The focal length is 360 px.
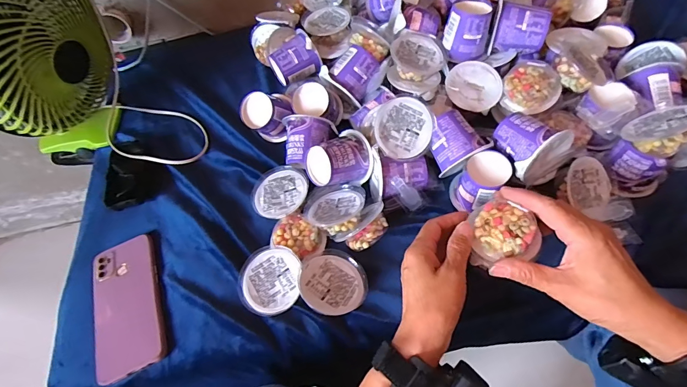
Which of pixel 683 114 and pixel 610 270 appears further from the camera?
pixel 683 114

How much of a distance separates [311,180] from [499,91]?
0.26m

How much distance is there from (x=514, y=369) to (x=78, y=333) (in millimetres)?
743

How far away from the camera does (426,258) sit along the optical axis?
0.33 metres

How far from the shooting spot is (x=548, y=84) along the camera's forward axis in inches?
16.53

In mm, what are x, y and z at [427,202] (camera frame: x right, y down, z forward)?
(103, 10, 441)

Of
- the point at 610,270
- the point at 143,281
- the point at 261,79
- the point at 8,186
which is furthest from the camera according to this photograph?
the point at 8,186

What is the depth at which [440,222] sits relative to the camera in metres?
0.36

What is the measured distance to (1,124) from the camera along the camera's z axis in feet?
1.49

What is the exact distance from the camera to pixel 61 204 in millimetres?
1045

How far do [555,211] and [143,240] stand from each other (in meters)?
0.47

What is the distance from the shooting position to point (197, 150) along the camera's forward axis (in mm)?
552

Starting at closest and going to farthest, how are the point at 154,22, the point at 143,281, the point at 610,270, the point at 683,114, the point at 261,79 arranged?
the point at 610,270 → the point at 683,114 → the point at 143,281 → the point at 261,79 → the point at 154,22

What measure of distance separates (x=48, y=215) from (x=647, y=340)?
1.42 meters

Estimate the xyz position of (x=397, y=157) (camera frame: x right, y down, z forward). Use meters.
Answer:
(0.062, -0.042, 0.420)

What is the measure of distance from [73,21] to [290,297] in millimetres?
489

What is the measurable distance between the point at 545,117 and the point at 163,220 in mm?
506

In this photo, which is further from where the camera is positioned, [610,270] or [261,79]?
[261,79]

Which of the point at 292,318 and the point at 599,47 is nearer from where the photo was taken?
the point at 292,318

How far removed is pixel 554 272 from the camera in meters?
0.31

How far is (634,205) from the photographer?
411mm

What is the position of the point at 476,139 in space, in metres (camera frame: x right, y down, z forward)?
(0.150, -0.060, 0.408)

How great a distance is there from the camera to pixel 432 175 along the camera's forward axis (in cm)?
45.8
